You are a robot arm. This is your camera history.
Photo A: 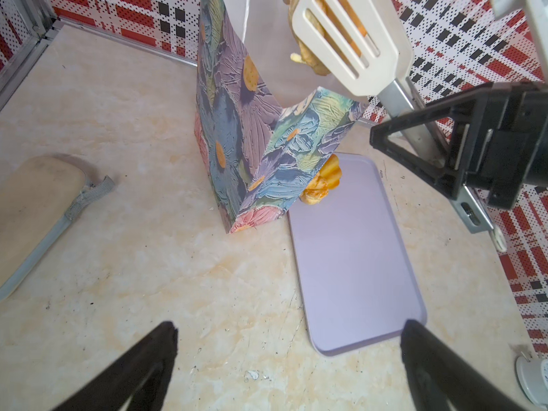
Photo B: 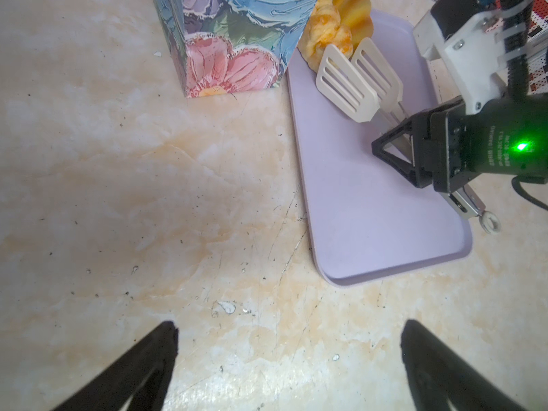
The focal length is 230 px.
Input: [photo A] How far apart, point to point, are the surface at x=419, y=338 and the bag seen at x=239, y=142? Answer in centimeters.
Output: 22
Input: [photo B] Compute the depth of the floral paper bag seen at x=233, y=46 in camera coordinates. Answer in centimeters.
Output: 20
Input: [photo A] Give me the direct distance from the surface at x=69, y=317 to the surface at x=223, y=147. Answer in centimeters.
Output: 27
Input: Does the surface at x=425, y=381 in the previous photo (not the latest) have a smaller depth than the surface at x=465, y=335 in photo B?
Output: Yes.
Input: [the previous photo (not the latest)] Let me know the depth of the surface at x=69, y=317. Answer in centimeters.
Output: 31
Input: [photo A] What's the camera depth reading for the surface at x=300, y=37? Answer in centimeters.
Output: 18
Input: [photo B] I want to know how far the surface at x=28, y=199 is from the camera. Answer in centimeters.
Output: 19
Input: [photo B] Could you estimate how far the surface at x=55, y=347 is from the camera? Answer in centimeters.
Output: 18
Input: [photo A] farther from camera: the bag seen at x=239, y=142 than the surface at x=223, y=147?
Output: No.
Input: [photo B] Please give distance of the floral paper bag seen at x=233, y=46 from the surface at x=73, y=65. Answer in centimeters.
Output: 15
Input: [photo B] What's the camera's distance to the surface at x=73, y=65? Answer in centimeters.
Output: 22
